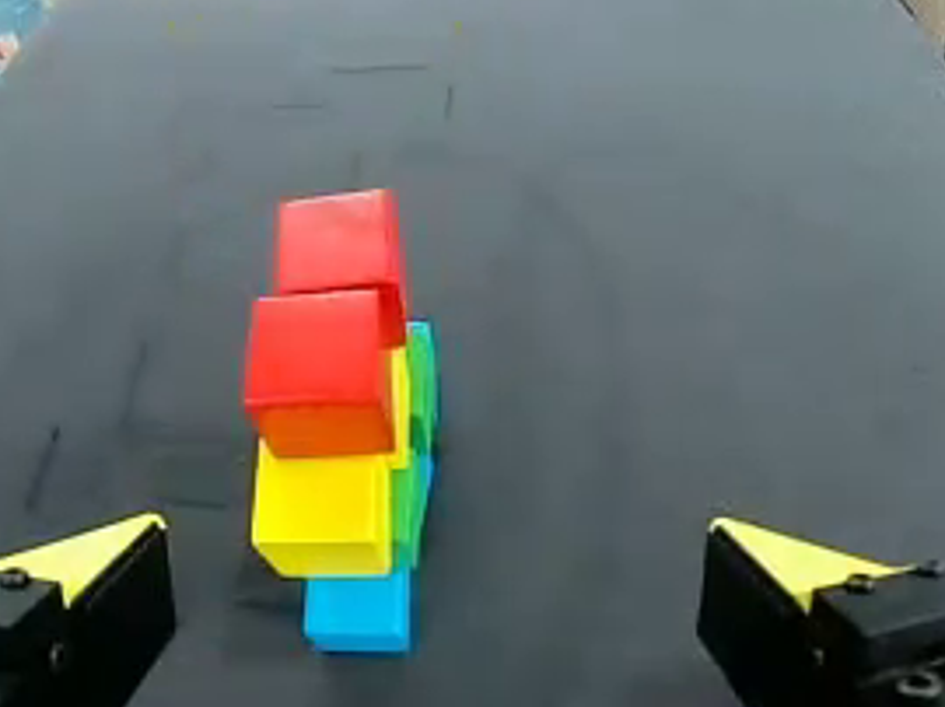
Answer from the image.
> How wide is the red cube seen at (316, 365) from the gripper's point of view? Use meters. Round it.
about 0.03 m
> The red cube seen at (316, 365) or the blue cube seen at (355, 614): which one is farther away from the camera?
the blue cube
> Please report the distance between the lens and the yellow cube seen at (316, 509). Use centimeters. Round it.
about 17 cm
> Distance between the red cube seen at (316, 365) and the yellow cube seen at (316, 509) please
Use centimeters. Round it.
about 4 cm
